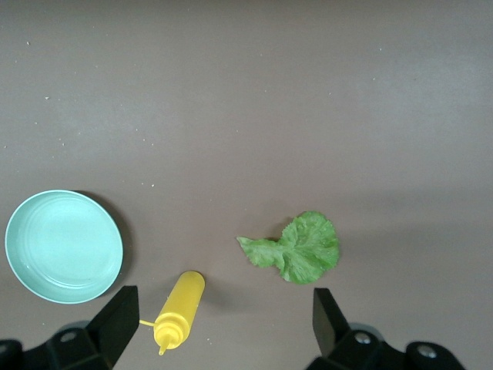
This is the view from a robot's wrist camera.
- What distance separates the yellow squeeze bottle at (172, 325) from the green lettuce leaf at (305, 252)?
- From the yellow squeeze bottle at (172, 325) to the green lettuce leaf at (305, 252) it is 24.0 centimeters.
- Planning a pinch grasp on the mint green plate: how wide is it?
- The real-world width of the mint green plate is close to 19.7 centimeters.
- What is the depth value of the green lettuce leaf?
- The green lettuce leaf sits 50.4 centimeters from the camera.
